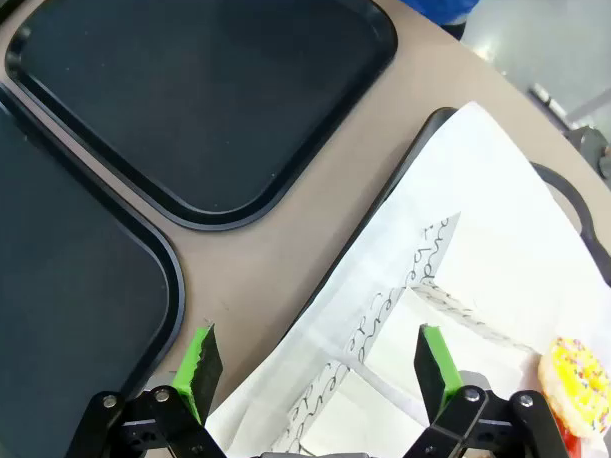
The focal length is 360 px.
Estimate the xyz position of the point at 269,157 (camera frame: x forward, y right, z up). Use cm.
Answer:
(25.8, -2.6, 5.2)

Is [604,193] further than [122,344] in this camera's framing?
Yes

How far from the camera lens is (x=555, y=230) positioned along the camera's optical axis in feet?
0.838

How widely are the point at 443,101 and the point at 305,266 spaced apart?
18.6cm

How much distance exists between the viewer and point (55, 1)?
10.51 inches

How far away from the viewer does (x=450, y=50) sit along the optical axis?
300 millimetres

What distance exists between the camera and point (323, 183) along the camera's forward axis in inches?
10.27

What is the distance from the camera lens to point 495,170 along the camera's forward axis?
26.1 centimetres

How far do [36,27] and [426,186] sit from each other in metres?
0.412

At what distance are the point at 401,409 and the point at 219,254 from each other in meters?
0.157

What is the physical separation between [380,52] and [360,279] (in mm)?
197

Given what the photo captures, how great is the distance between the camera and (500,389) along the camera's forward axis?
19.5 cm

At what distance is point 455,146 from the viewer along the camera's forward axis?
0.848 feet

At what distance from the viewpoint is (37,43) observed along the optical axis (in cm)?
25.7

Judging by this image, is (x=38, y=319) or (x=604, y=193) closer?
(x=38, y=319)

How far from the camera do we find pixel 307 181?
0.260 metres

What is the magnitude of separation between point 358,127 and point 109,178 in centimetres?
19.6

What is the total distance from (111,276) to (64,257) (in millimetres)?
44

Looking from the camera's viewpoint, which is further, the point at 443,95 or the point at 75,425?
the point at 443,95

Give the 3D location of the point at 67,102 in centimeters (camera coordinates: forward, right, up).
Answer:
(25.0, -20.4, 10.9)

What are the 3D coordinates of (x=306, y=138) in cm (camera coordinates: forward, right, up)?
(26.3, 0.1, 6.7)
